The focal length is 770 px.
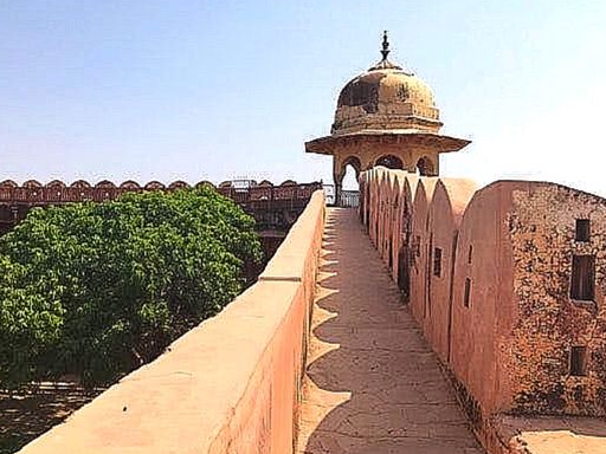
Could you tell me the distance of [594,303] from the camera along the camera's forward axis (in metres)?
5.59

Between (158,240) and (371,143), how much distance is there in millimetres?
9156

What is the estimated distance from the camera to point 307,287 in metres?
6.40

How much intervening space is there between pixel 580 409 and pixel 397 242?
5312 millimetres

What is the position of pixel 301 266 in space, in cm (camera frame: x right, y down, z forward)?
(-1, 29, 568)

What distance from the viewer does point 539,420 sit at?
17.5ft

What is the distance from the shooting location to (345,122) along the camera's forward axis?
24.6 meters

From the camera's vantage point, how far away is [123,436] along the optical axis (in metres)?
1.51

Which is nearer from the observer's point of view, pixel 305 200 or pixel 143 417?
pixel 143 417

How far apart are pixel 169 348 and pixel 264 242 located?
2332 cm

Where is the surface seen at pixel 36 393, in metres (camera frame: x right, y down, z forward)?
(-7.28, 4.54, 20.88)

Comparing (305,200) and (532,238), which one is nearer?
(532,238)

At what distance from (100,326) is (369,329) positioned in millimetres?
8779

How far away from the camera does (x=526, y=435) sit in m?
4.94

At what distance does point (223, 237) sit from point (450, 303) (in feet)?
42.0

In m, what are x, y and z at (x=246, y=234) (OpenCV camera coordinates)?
(-1.48, 0.20, 20.34)

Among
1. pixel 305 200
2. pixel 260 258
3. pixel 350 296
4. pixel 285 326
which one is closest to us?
pixel 285 326

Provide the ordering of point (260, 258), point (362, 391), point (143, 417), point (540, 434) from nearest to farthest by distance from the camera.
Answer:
point (143, 417) → point (540, 434) → point (362, 391) → point (260, 258)

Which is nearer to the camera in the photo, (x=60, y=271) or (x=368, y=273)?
(x=368, y=273)

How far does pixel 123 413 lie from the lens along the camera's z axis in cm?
168

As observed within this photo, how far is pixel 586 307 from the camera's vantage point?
220 inches

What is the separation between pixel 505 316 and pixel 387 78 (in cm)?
2023

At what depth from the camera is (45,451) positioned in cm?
137
